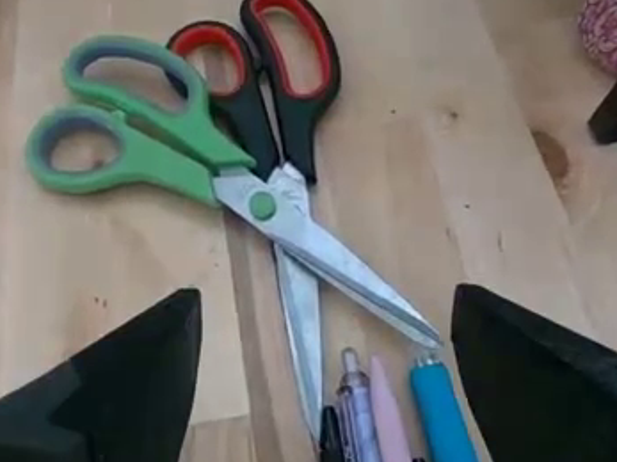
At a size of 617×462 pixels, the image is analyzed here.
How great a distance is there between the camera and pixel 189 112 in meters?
0.231

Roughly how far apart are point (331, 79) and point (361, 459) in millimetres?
150

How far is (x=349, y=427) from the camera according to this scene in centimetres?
19.2

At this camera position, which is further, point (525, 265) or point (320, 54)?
point (320, 54)

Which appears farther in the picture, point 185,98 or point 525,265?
point 185,98

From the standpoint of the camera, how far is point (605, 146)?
0.243 metres

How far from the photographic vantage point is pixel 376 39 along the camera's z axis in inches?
10.52

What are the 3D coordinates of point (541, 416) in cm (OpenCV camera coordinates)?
(3.1, 2.5, 8.1)

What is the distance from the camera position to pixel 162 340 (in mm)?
80

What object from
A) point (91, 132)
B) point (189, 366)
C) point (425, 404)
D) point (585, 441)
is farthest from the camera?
point (91, 132)

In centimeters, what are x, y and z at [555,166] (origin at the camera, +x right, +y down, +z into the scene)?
(10.0, -2.7, 24.0)

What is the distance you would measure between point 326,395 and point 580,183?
132 mm

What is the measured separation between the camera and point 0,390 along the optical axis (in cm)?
20.4

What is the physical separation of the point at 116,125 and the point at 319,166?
0.086 m

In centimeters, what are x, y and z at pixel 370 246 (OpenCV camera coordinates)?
(2.4, 0.6, 22.6)

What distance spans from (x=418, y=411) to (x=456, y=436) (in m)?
0.015

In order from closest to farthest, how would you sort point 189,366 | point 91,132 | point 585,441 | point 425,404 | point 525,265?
point 585,441
point 189,366
point 425,404
point 525,265
point 91,132

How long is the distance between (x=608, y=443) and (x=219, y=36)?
230 millimetres

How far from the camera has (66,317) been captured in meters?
0.215

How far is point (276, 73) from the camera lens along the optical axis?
0.808 ft

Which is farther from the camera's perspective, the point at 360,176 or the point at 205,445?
the point at 360,176

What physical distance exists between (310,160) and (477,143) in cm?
7.1

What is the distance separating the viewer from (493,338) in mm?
92
